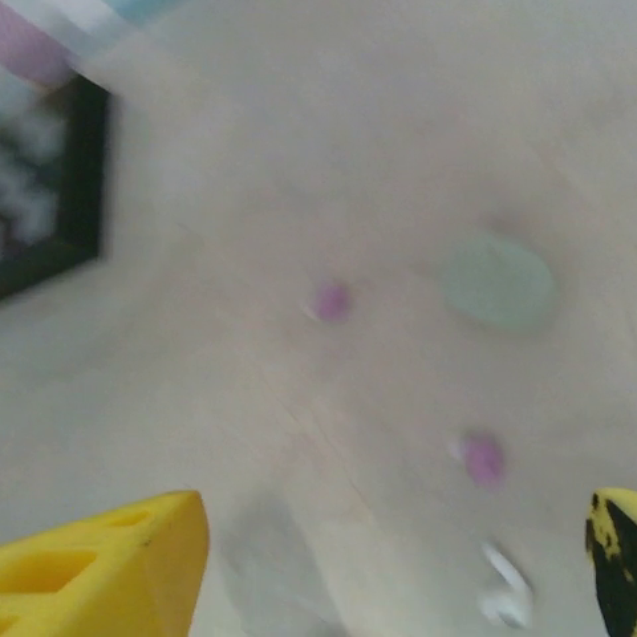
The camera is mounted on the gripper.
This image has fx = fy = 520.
The translation of the white earbud @ [506, 600] that puts it where the purple earbud @ [483, 458] is, in camera coordinates, is 0.8 centimetres to the left, 6.2 centimetres up and 1.3 centimetres forward.
Vertical direction in the photo, the pale green case @ [499, 282] to the white earbud @ [506, 600]: down.
Horizontal centring requires the pale green case @ [499, 282] to move toward the left.
